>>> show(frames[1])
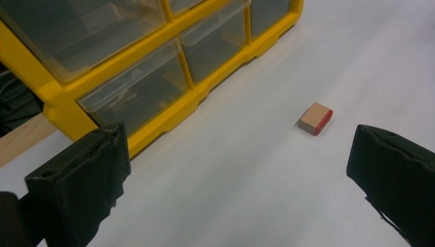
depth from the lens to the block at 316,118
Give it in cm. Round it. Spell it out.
twenty-six centimetres
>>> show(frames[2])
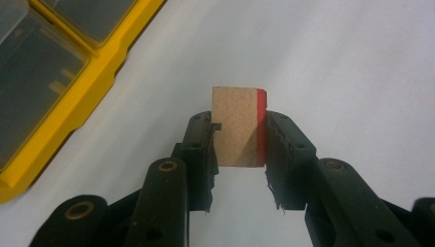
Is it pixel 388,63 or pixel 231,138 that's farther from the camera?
pixel 388,63
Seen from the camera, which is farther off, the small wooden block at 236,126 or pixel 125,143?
pixel 125,143
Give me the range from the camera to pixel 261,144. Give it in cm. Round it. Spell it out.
nine centimetres
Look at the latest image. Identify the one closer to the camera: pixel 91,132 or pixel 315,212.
pixel 315,212
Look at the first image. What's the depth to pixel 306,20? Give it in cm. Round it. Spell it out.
forty-one centimetres
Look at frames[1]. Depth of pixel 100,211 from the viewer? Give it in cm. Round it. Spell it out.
seven centimetres
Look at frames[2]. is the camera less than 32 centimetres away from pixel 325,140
yep
